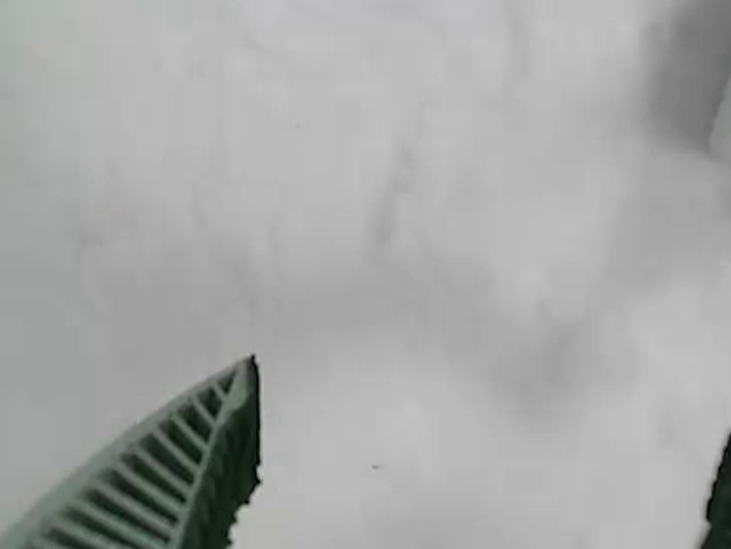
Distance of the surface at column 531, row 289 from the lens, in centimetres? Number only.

17.0

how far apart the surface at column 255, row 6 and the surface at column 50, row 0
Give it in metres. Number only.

0.049

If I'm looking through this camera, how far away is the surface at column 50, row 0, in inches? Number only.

7.0

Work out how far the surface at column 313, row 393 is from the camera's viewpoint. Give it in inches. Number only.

6.7

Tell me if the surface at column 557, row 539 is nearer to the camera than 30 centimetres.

Yep.

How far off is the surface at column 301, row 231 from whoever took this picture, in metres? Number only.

0.172

